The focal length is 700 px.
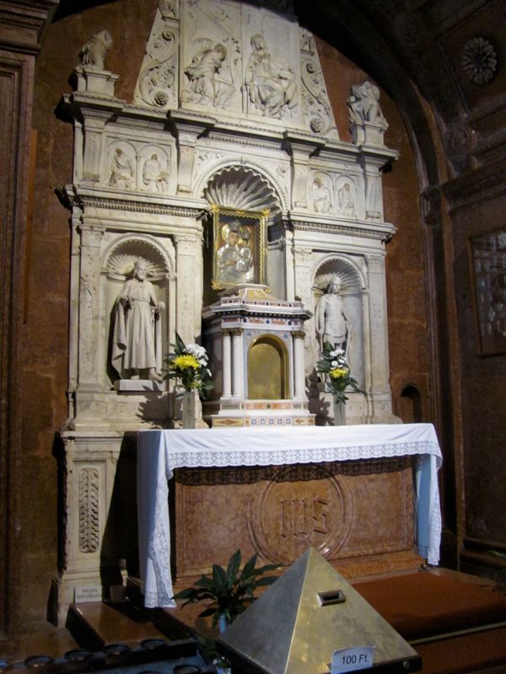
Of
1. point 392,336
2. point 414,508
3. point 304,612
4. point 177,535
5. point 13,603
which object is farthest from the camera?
point 392,336

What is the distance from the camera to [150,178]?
23.9 feet

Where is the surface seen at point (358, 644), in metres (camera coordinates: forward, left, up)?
(1.98, -0.30, -0.87)

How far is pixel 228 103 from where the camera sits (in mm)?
7770

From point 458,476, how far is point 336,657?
640 cm

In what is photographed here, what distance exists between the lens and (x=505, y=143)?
7.46 m

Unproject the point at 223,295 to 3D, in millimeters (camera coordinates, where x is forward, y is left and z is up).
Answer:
(7312, 312, 435)

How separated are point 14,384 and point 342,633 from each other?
2.98 meters

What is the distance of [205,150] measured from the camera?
756 cm

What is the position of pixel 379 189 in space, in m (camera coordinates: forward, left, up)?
(8.43, -1.53, 1.78)

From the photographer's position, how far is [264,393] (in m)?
6.94

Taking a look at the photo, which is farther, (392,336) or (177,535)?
(392,336)

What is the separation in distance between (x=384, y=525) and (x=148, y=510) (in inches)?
91.2

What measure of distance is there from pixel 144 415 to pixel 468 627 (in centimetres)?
355

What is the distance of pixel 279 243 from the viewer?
796 centimetres

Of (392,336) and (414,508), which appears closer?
(414,508)

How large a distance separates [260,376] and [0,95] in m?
3.53

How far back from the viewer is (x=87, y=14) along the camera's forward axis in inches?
287

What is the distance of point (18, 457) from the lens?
429 centimetres

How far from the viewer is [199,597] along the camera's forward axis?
3.82 meters

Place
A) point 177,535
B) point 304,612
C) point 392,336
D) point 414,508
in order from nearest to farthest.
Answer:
point 304,612, point 177,535, point 414,508, point 392,336

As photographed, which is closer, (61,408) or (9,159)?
(9,159)

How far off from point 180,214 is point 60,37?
2141 millimetres
